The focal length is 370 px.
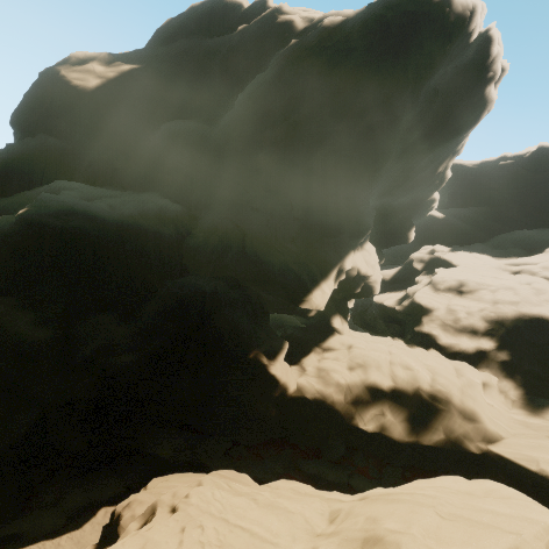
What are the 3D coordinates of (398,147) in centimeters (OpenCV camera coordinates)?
(986, -1006, 3023)

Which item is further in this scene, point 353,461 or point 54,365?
point 353,461

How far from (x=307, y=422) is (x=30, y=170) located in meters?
30.6

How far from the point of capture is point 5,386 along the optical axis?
16.3 m

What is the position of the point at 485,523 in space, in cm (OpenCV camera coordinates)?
(466, 552, 790)

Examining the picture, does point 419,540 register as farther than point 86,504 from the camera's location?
No

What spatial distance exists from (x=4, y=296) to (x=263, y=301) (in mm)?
14783

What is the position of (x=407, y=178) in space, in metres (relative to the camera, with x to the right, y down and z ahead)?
(12.26, -8.74, 34.78)

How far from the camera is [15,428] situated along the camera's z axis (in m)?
15.4

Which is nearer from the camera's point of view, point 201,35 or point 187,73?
point 187,73

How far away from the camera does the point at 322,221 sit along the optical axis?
2557 centimetres

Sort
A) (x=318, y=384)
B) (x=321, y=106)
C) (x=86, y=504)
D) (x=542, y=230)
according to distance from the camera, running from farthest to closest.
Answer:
(x=542, y=230)
(x=321, y=106)
(x=318, y=384)
(x=86, y=504)

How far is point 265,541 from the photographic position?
28.8 feet

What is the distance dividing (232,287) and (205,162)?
11.0 meters

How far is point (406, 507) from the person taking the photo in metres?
8.65

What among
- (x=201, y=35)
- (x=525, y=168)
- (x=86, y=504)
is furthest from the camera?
(x=525, y=168)

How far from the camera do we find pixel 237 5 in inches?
1647

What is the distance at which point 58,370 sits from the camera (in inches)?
689

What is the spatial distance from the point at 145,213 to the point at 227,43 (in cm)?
2171

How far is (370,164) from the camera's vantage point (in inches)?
1097

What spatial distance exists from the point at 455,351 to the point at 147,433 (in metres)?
21.0

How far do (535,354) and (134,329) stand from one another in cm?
2653

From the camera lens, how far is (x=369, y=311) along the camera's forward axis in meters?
43.1
